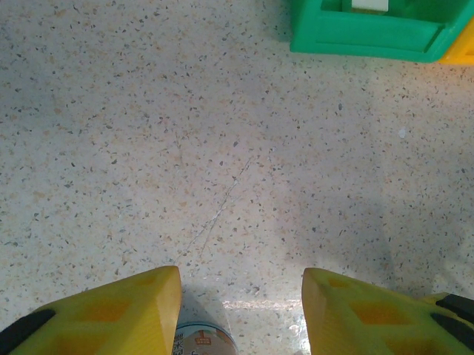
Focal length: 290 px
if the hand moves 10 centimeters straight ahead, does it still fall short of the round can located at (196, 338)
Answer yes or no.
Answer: No
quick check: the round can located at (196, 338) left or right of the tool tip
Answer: left
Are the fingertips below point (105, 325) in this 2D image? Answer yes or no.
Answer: No
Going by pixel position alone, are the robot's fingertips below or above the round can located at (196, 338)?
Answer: Above
